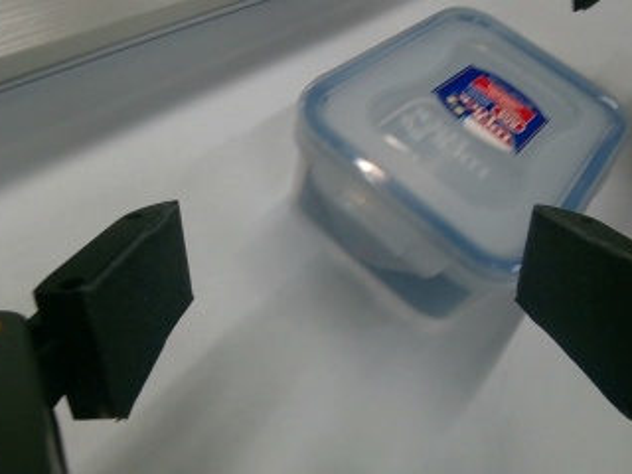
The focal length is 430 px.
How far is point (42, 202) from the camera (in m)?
0.149
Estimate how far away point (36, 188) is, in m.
0.152
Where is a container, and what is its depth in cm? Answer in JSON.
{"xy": [457, 133], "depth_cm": 14.0}
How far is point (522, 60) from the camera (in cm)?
17.6
